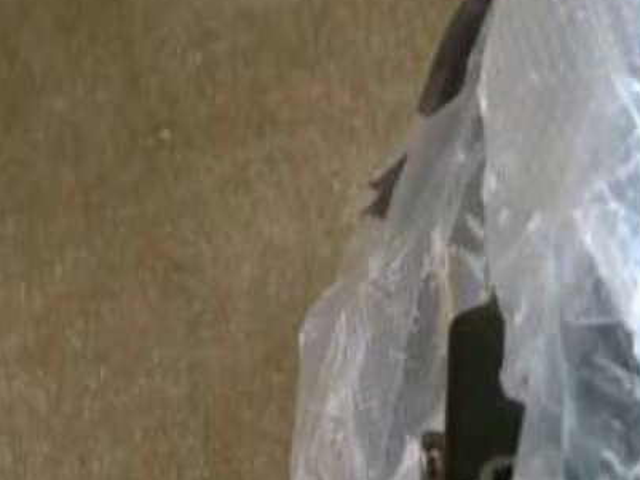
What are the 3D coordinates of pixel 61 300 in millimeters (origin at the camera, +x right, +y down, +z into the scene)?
(-144, 27, 482)

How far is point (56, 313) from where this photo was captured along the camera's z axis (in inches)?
18.86

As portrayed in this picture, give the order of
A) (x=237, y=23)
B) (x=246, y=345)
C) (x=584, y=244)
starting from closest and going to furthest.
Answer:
(x=584, y=244) → (x=246, y=345) → (x=237, y=23)

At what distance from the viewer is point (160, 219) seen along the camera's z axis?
50.8cm

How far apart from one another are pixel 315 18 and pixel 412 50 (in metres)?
0.072

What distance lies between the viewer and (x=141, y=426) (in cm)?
46.8

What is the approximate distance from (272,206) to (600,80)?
42.3 centimetres

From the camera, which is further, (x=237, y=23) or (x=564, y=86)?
(x=237, y=23)

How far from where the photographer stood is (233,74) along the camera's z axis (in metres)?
0.548

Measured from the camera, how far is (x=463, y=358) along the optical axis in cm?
11.9

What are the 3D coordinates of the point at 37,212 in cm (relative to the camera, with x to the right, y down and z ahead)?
(-16.0, -1.1, 49.5)

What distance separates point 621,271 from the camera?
98 millimetres

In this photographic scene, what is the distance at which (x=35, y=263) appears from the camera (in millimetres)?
486

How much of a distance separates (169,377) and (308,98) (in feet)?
0.565

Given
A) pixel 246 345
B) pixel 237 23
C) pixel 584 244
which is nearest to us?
pixel 584 244

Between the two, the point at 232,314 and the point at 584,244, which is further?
the point at 232,314

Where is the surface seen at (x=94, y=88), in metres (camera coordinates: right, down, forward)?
(-0.136, -0.070, 0.526)

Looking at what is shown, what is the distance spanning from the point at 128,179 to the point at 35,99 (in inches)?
2.53

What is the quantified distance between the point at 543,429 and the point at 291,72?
476 mm

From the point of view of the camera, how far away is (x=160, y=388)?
1.562 feet

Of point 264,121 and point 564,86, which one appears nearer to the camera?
point 564,86

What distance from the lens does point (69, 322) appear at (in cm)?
47.9
